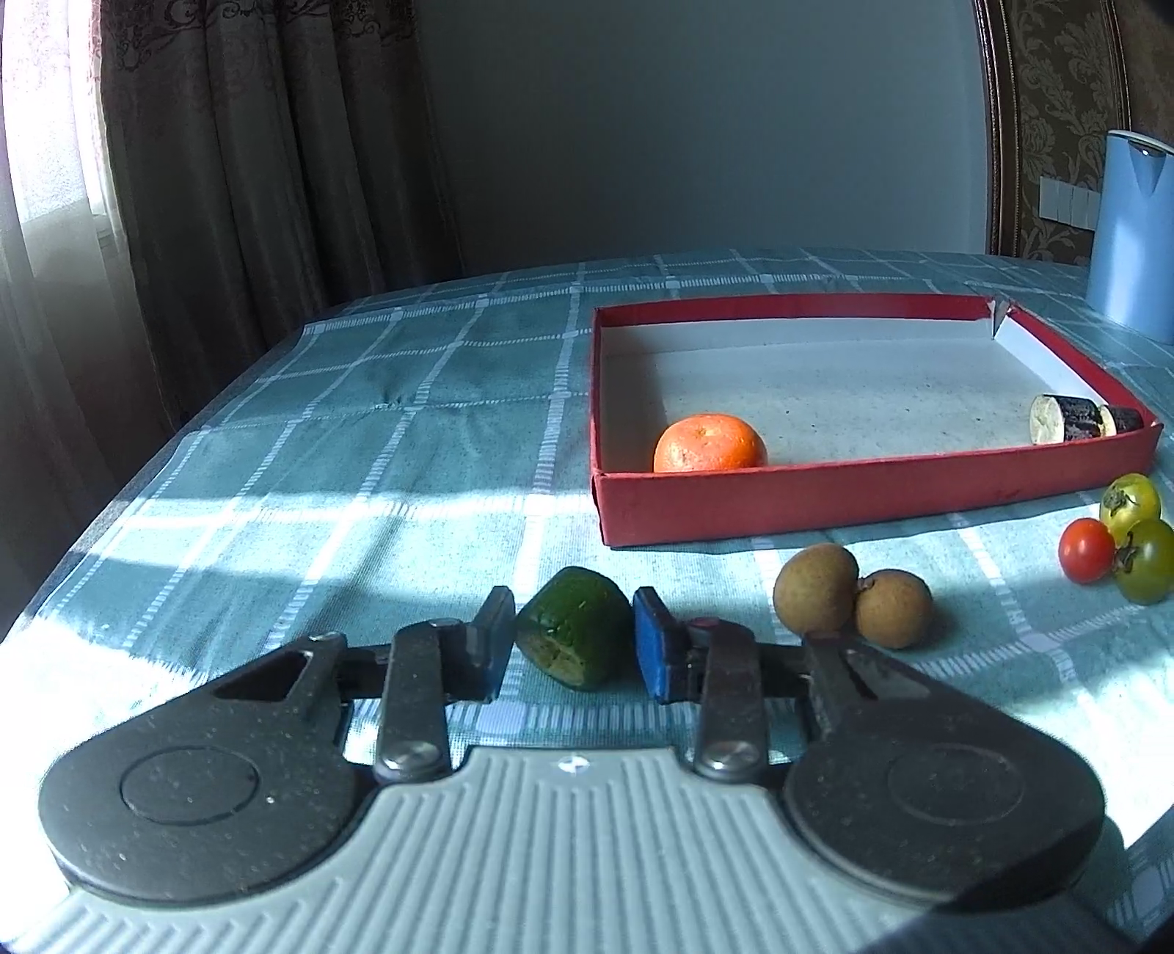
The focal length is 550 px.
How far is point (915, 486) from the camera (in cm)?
18.1
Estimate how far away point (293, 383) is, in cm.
41.4
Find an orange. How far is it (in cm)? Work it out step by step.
Pixel: (703, 442)
Edges: (657, 443), (761, 440)
Size in pixels = sqrt((761 - 657)^2 + (443 - 440)^2) = 104 px
True size: about 4.0 cm
Distance from the camera = focal length * true size / size in pixels = 550 * 4.0 / 104 = 21.2 cm
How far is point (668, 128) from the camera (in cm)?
100.9
